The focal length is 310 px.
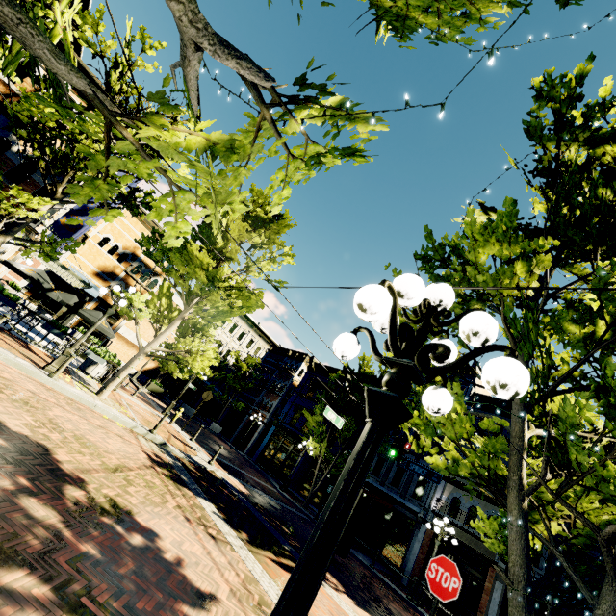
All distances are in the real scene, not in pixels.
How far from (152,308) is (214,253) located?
3.17 metres

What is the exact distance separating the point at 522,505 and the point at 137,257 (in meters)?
32.8

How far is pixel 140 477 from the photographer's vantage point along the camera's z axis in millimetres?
6895

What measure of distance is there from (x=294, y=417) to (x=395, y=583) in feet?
53.3

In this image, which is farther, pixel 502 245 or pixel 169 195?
pixel 502 245

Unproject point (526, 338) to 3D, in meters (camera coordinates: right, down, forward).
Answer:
(2.39, 0.33, 3.38)

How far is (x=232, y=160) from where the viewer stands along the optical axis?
192cm

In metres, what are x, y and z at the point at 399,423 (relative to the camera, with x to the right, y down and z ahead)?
(0.62, 0.78, 2.08)

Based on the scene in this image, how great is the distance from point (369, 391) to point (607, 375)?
2.63 meters

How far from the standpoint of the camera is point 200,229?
39.8 feet

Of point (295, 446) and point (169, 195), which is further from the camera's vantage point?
point (295, 446)

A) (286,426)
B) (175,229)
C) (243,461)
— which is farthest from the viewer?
(286,426)

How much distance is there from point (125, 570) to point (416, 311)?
4.61 meters

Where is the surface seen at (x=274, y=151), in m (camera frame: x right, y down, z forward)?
(-0.22, -1.03, 2.04)

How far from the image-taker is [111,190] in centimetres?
179

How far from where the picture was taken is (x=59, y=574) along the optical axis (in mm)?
3090

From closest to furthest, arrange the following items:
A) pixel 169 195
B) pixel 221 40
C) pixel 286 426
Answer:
1. pixel 221 40
2. pixel 169 195
3. pixel 286 426

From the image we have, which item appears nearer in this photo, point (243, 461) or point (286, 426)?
point (243, 461)

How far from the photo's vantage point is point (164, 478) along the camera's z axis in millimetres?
7898

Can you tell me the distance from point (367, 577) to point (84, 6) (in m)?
30.3

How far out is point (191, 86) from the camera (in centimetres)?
143

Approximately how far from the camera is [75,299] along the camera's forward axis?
58.3 ft

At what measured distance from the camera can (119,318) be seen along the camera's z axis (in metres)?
28.9
